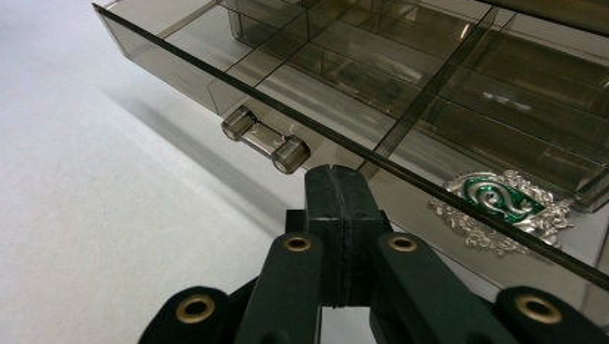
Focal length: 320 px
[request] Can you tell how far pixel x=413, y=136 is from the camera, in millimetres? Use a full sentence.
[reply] Seen from the camera, pixel x=413, y=136 lies at a depth of 173 millimetres.
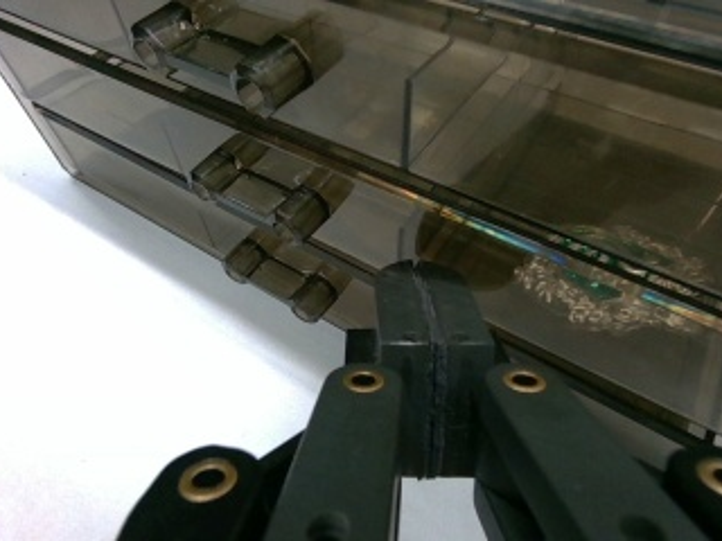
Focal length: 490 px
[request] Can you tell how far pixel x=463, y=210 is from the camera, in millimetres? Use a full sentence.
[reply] Seen from the camera, pixel x=463, y=210 lies at a depth of 79 millimetres.
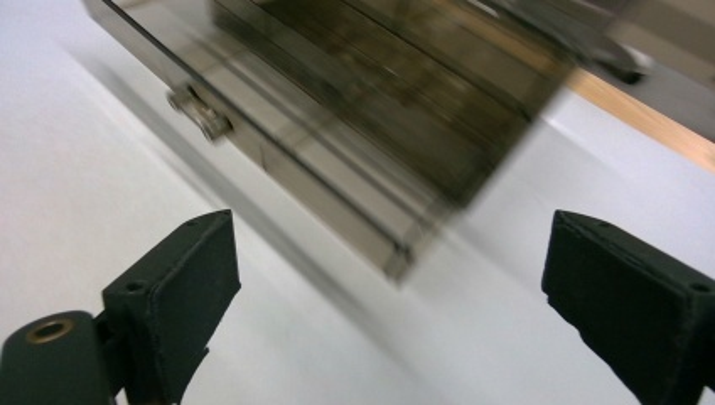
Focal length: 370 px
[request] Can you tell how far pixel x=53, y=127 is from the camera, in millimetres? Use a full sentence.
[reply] Seen from the camera, pixel x=53, y=127 lies at a depth of 194 millimetres.
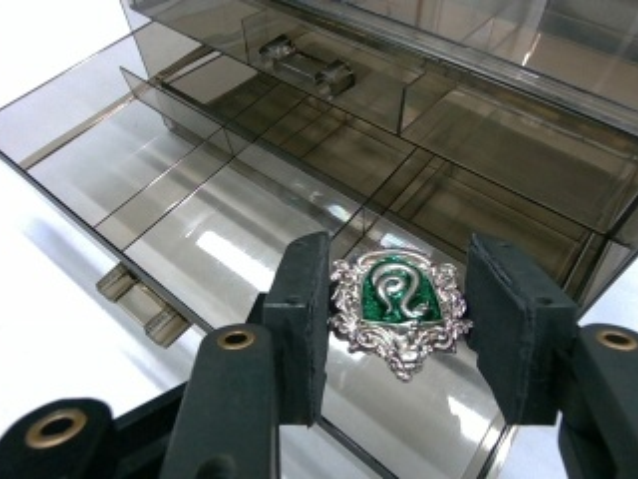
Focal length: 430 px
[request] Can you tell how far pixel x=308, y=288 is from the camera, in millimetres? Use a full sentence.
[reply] Seen from the camera, pixel x=308, y=288 lies at a depth of 78 millimetres.
